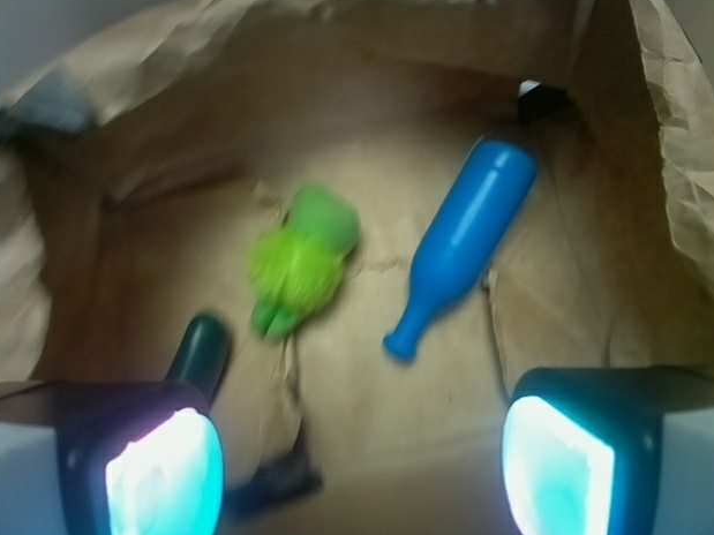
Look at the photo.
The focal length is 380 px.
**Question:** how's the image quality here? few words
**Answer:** Dim and a bit blurry

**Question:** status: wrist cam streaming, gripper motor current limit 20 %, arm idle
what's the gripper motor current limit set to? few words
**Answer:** 20 %

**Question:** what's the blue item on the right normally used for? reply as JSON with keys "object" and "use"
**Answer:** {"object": "bottle", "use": "holding liquid"}

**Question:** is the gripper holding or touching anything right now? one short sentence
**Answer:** The gripper isn't holding anything.

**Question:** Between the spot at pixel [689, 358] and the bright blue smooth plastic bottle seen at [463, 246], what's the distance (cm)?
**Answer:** 10.0 cm

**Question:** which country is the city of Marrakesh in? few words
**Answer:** Morocco

